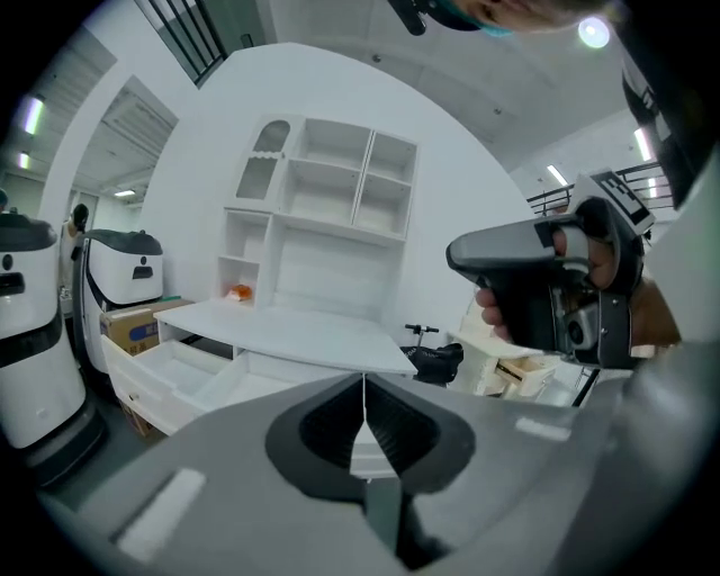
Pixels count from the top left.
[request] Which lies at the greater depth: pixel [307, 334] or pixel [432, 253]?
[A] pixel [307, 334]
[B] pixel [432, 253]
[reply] B
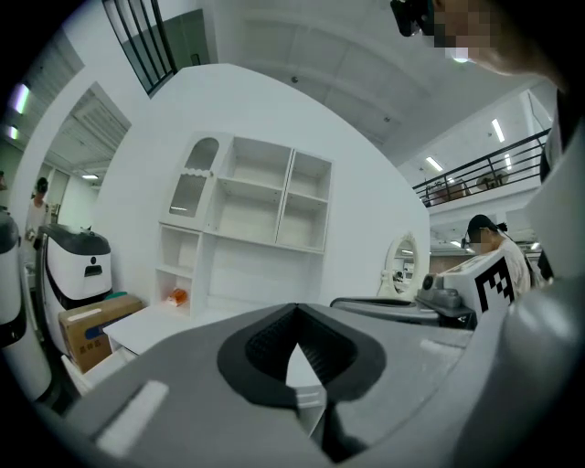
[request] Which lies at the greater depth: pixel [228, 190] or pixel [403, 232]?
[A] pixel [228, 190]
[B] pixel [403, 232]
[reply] B
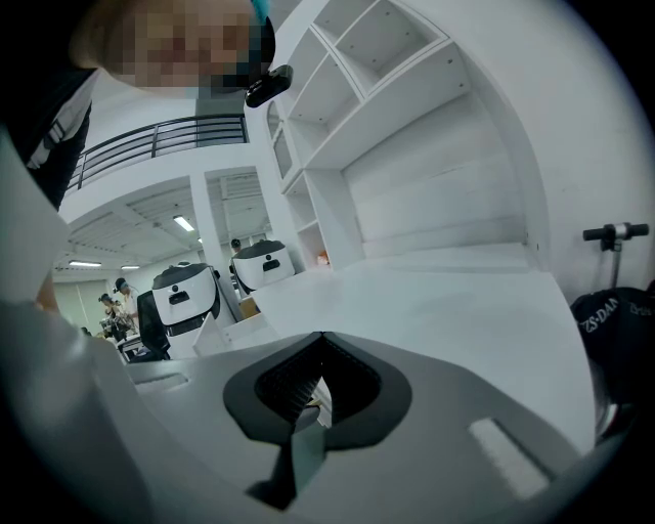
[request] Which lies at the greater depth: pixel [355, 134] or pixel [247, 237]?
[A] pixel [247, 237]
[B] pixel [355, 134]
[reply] A
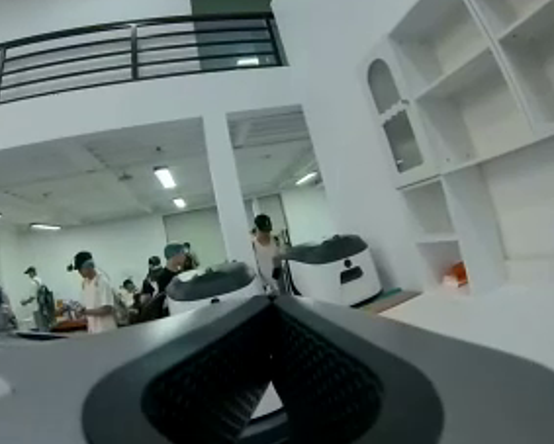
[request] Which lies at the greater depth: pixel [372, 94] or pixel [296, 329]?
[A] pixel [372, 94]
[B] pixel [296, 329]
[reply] A
